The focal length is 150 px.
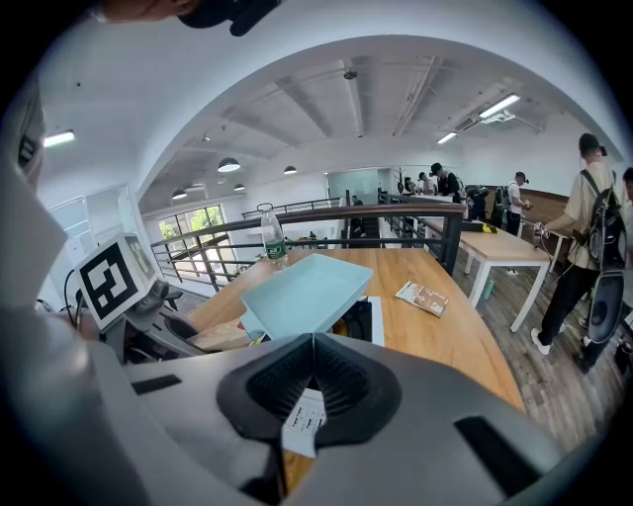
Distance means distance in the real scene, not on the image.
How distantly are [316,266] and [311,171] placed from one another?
623.6cm

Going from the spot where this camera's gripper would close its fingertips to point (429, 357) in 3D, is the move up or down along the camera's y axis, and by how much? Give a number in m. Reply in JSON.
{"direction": "down", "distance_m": 0.164}

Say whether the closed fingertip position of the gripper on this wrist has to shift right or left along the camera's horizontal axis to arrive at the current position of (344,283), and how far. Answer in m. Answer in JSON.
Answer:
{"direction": "right", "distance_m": 0.065}

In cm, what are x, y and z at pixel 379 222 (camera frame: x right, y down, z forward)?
(230.9, -128.5, 506.9)

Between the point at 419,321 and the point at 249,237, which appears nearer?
the point at 419,321

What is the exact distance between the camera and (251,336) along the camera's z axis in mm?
176

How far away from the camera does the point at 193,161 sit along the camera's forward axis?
11.909 ft

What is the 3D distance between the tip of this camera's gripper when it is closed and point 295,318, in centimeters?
14.3

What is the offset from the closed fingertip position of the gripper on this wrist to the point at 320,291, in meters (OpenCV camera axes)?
(0.018, 0.011, 0.180)

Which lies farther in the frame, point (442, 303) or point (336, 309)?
point (442, 303)

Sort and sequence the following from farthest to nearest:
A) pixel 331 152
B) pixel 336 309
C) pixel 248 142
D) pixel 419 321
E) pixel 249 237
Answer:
pixel 249 237
pixel 331 152
pixel 248 142
pixel 419 321
pixel 336 309

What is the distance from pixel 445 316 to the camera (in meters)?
0.324

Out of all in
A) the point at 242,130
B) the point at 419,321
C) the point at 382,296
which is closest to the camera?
the point at 419,321

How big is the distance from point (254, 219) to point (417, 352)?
1259 mm

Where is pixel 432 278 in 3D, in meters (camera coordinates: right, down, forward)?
(0.454, 0.077, 0.489)

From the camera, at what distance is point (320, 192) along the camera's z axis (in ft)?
19.156

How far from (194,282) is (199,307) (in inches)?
96.42

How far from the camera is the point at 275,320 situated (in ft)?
0.785

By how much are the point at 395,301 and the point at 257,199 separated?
23.580 ft

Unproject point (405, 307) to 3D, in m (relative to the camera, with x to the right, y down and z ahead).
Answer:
(0.267, 0.148, 0.393)

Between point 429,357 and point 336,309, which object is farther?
point 429,357

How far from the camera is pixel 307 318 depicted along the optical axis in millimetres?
234

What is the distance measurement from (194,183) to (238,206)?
216.9 cm

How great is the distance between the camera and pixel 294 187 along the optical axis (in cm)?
588.0

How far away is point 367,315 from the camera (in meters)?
0.297

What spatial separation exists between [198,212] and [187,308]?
185.58 inches

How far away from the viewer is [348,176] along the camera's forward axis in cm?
558.1
